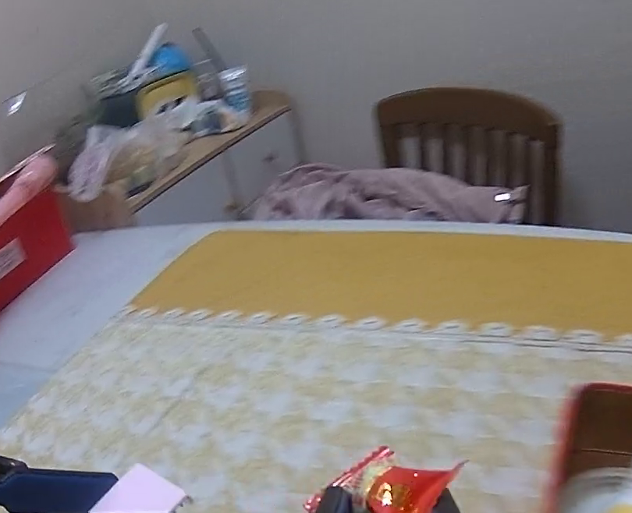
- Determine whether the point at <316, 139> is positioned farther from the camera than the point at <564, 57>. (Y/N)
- Y
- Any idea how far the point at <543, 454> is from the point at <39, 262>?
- ~722 millimeters
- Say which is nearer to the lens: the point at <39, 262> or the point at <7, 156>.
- the point at <39, 262>
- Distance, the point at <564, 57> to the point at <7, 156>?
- ~1078 millimeters
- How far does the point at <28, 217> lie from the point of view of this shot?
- ~757 millimeters
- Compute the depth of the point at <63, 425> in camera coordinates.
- ~448 millimeters
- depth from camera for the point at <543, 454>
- ~314 millimeters
